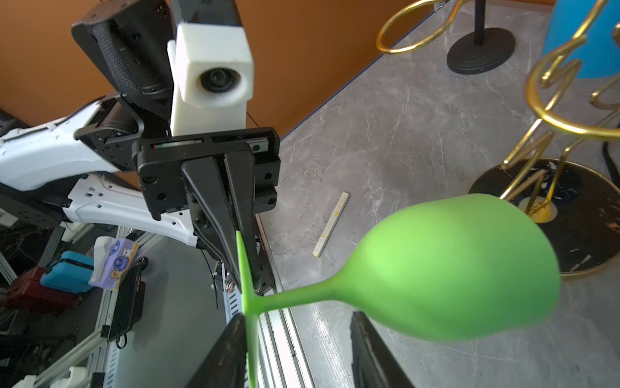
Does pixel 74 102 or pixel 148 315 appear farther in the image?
pixel 148 315

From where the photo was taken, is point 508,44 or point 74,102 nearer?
point 508,44

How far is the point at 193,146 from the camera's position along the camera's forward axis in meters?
0.158

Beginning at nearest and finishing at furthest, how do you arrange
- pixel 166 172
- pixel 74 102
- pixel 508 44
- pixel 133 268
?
1. pixel 166 172
2. pixel 508 44
3. pixel 74 102
4. pixel 133 268

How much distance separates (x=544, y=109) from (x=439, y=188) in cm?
34.0

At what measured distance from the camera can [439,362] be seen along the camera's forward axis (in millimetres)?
314

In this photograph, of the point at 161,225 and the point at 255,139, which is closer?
the point at 255,139

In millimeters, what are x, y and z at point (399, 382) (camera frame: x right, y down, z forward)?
(23, 45, 65)

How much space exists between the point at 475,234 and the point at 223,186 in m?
0.139

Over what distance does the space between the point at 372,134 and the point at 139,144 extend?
0.471 m

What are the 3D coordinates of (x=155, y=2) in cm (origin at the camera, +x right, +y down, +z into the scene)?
(-10.9, -12.6, 16.5)

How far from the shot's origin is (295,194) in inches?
22.33

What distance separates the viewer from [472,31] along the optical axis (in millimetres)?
548

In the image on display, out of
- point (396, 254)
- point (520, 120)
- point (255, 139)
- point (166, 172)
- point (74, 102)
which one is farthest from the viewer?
point (74, 102)

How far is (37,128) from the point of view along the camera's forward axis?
0.256 metres

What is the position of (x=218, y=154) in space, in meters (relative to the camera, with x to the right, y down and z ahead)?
(-0.061, -0.025, 0.159)

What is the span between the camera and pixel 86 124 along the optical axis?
0.240 m

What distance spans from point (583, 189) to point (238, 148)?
412 mm

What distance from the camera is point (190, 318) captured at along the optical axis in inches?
21.24

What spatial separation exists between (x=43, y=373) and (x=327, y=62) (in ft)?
3.654

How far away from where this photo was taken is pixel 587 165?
338mm

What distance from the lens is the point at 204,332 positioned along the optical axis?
504 millimetres

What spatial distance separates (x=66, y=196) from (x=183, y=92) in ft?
1.235
